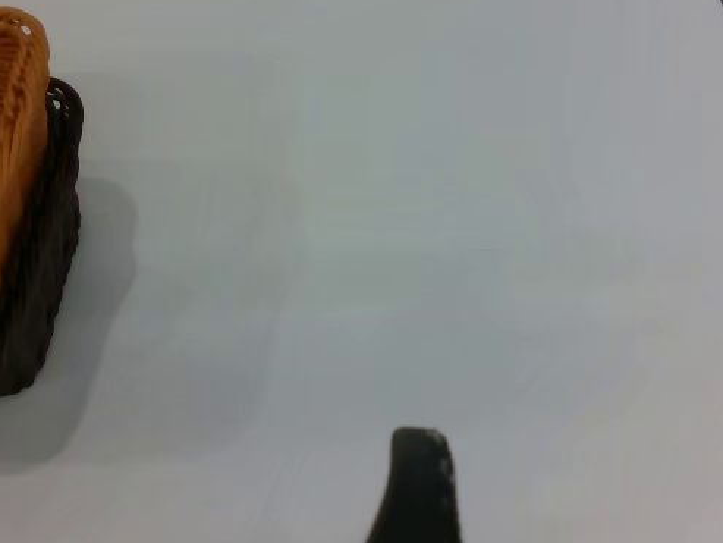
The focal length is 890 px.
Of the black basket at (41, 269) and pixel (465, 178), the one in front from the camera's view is the black basket at (41, 269).
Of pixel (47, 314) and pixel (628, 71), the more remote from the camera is pixel (628, 71).
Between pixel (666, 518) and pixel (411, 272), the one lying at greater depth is pixel (411, 272).
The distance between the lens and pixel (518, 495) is 47.7 centimetres.
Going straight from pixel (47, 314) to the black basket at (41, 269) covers 4.9 centimetres.
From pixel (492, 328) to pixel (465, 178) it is 11.0 centimetres.
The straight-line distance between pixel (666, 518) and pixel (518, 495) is 7.4 centimetres.
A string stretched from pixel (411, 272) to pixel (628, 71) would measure 22.4 centimetres.
